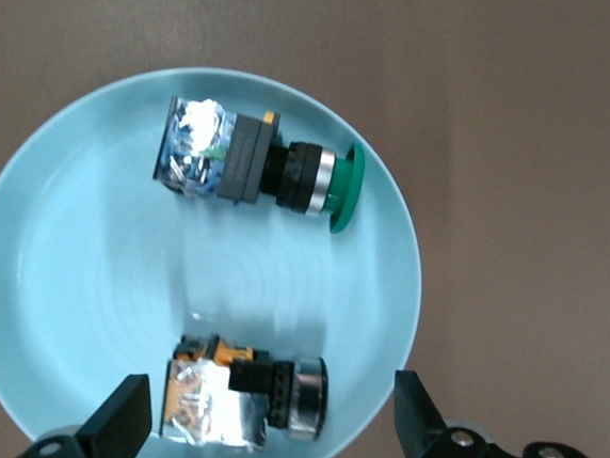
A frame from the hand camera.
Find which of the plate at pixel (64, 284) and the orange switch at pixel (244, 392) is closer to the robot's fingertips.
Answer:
I'd say the orange switch.
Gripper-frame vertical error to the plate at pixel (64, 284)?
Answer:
Go 3.5 cm up.
